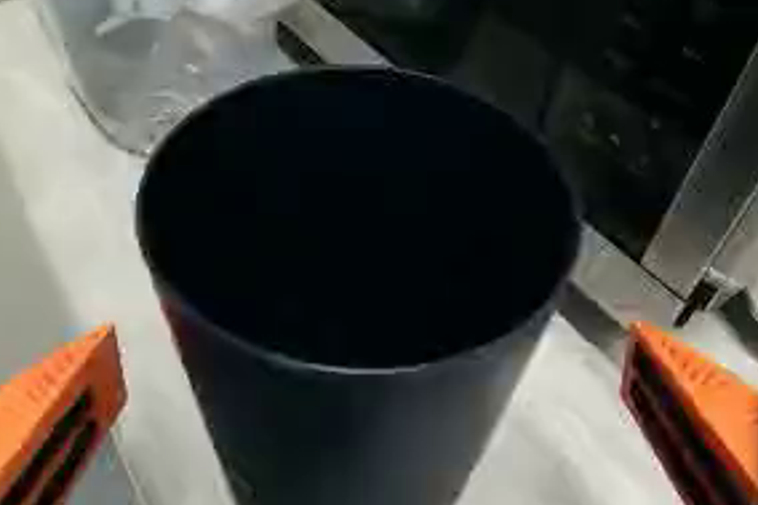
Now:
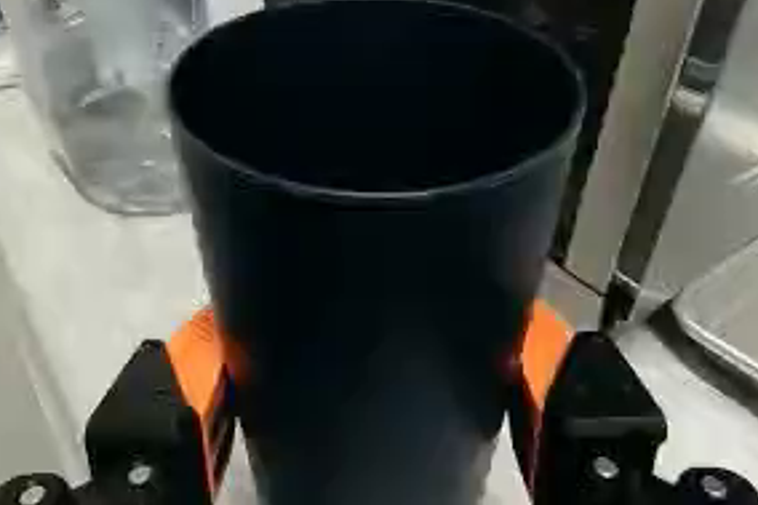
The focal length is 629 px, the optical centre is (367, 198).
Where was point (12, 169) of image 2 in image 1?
[23, 101]
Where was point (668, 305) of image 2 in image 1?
[744, 293]
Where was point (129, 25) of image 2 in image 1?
out of view
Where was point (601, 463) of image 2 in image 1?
moved
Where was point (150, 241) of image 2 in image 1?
hidden
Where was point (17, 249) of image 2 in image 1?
[36, 198]
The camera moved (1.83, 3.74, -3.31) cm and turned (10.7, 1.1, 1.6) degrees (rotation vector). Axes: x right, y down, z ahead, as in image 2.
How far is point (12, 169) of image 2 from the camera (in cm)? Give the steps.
Same point in image 1: (23, 101)
Lens distortion: small
Corrected for the turn = (23, 101) rotated by (-10.7, -1.1, -1.6) degrees = (10, 229)
Parallax in y = 229 - 169 = 60 px
Pixels from centre = 229 - 198 = 31 px
Depth = (focal length · move down - pixels from centre · move ahead) / parallax = (629 · 3.74 - 31 · (-3.31)) / 60 = (2352.46 - (-102.61)) / 60 = 2455.07 / 60 = 40.9 cm
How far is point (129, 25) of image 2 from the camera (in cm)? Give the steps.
Same point in image 1: out of view, so can't triangulate
Depth by eye ≈ 32.8 cm
